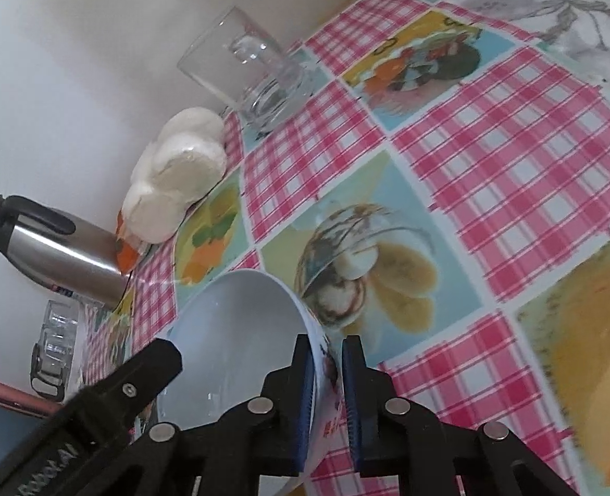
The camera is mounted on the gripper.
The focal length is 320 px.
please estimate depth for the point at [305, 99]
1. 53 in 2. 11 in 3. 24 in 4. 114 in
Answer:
2
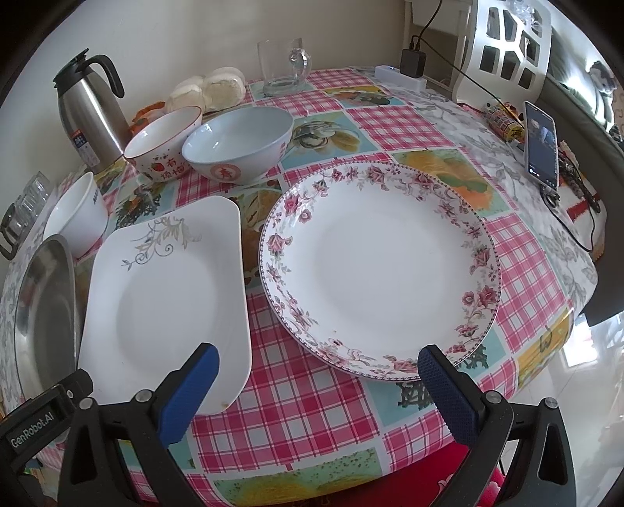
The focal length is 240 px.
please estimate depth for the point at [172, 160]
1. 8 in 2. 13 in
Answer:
1
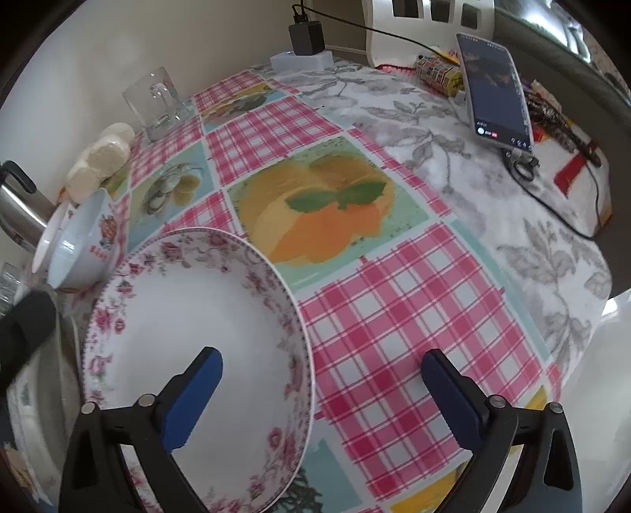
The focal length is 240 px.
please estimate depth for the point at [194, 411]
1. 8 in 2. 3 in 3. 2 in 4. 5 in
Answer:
2
